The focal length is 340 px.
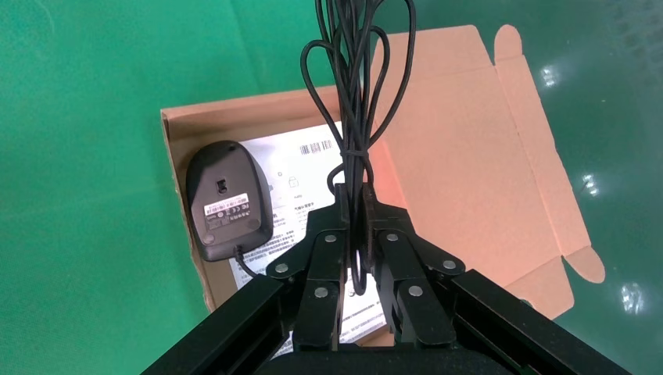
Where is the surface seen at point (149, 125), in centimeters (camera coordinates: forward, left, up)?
(28.2, 15.3, 5.5)

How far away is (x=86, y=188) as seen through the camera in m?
0.254

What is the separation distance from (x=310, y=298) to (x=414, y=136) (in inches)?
10.26

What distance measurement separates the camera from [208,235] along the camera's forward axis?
0.793 feet

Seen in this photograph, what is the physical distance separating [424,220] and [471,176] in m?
0.074

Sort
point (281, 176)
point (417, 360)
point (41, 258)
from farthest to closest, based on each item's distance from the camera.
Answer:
point (281, 176) > point (41, 258) > point (417, 360)

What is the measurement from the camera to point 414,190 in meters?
0.311

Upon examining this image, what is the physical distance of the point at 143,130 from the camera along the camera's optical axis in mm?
279

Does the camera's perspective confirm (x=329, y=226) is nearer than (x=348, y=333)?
Yes

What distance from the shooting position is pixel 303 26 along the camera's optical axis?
1.193ft

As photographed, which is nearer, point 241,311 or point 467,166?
point 241,311

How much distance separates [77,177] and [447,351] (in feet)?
0.940

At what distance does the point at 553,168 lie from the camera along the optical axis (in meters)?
0.397

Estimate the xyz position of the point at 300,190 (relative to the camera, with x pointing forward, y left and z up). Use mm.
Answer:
(322, 31, 1)

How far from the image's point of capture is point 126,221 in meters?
0.261

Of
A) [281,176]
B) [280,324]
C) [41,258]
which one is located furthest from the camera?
[281,176]

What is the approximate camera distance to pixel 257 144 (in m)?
0.309

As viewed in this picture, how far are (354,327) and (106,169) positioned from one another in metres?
0.250

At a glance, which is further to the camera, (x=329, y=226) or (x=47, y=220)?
(x=47, y=220)

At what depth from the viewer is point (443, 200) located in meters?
0.322

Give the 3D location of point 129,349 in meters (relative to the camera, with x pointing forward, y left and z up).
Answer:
(0.245, 0.149, -0.115)

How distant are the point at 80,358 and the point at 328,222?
0.226m

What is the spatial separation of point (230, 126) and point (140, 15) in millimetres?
128
